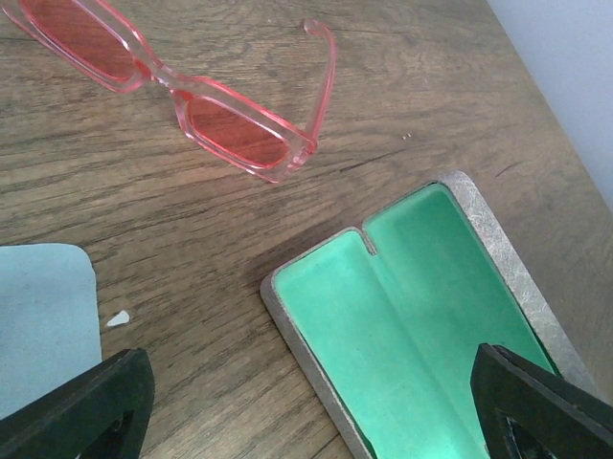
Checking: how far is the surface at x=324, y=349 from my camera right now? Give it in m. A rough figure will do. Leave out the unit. 0.17
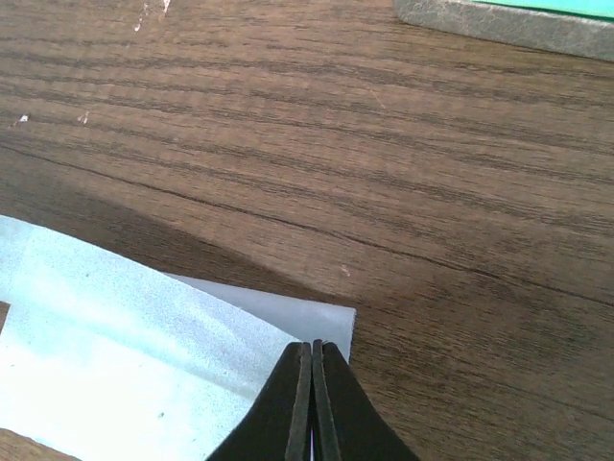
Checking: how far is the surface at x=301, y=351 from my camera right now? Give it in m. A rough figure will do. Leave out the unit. 0.09
